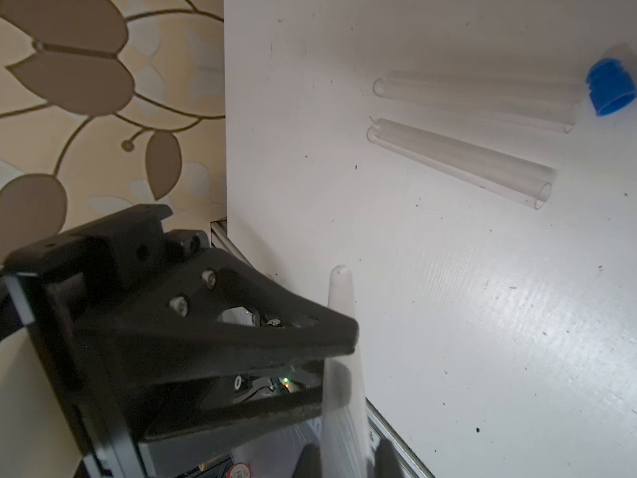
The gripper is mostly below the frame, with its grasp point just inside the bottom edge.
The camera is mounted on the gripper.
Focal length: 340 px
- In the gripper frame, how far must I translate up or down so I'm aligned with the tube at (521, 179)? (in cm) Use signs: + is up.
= +4.3
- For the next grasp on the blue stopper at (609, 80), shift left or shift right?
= right
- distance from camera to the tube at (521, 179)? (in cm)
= 20.0
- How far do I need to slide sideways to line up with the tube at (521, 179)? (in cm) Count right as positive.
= +10.5
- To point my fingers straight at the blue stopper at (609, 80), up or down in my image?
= up
